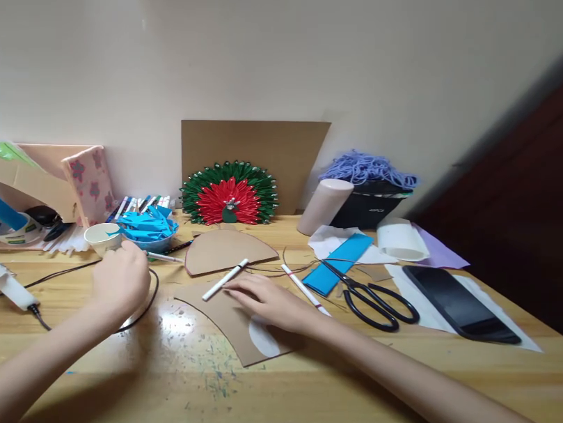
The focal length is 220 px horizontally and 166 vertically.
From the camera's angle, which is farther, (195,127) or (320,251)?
(320,251)

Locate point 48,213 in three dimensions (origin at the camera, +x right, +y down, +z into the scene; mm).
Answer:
(-524, 6, 358)

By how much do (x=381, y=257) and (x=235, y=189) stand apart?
1.183ft

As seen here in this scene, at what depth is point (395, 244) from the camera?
601mm

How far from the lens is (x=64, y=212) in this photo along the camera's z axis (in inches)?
11.97

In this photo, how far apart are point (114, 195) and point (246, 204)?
35.1cm

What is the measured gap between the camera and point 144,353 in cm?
24.4

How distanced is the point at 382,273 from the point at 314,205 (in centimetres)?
20.9

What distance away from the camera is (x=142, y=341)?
0.254m

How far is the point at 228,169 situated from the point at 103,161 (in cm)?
29.1

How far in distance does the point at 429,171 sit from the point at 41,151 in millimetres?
1027

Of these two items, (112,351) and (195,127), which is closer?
(112,351)

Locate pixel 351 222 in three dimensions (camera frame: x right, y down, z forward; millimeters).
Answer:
(202, 46, 837)

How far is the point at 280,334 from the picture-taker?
1.092 ft

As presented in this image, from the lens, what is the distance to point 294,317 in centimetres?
29.3

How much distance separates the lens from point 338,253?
0.550 m

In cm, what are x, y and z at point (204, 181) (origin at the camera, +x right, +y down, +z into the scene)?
(-17.7, -9.6, 50.1)

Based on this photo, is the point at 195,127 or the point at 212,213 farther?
the point at 212,213

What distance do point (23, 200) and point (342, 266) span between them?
0.762 metres

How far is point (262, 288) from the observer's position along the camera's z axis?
12.62 inches

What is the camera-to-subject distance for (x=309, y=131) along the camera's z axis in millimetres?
530

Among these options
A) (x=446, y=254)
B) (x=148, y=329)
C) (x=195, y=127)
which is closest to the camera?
(x=148, y=329)

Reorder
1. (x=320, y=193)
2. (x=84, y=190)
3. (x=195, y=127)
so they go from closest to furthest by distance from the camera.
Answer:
(x=84, y=190)
(x=195, y=127)
(x=320, y=193)
